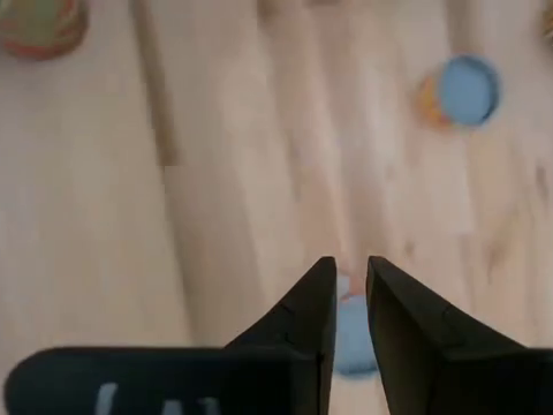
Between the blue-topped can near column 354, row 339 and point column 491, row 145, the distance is 0.236 m.
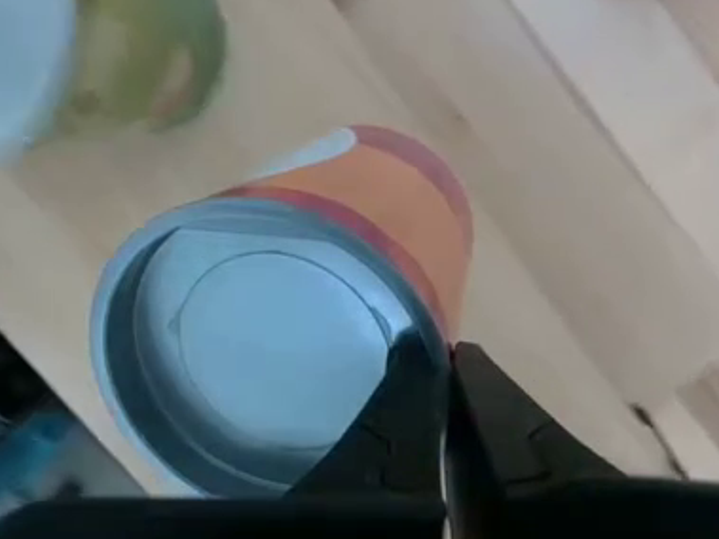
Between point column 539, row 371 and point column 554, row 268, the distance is 0.053 m.
